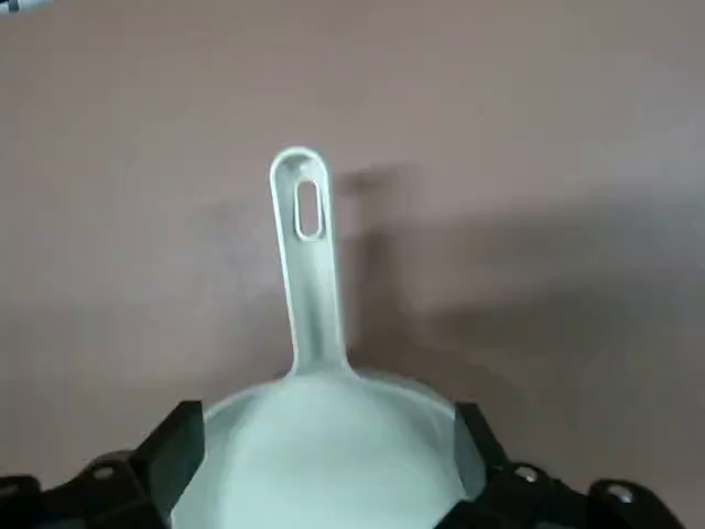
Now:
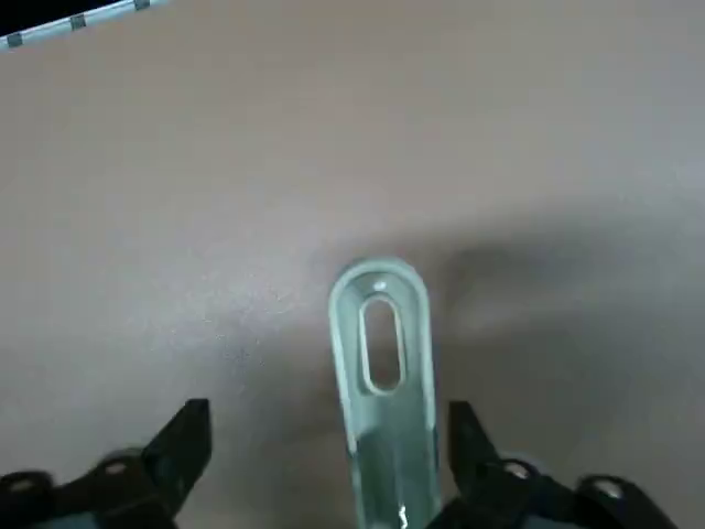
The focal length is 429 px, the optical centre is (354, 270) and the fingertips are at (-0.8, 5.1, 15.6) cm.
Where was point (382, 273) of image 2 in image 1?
[306, 161]
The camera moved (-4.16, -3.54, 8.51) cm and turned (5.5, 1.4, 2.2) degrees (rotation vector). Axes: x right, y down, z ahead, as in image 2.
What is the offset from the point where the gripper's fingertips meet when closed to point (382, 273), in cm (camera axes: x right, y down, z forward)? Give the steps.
In image 1: (306, 161)
Lens distortion: small
Without the rotation = (306, 161) rotated by (-5.5, -1.4, -2.2) degrees = (293, 206)
Disparity in x = 293 - 382 = -89 px
Pixels from centre = 293 - 354 = -61 px
Depth = (focal length × move right - pixels from centre × move ahead) / disparity = (429 × (-4.16) - (-61) × 8.51) / (-89) = (-1784.64 - (-519.11)) / (-89) = -1265.53 / (-89) = 14.2 cm
Right of the camera = (x - centre x) × depth / focal length = (382 - 354) × 14.2 / 429 = 0.9 cm
Down from the camera = (y - centre y) × depth / focal length = (273 - 270) × 14.2 / 429 = 0.1 cm
From the fingertips = (right, down, depth) - fingertips = (0.9, 0.1, 14.2) - (-0.8, 5.1, 15.6) = (1.7, -5.0, -1.4) cm
Between the fingers? no
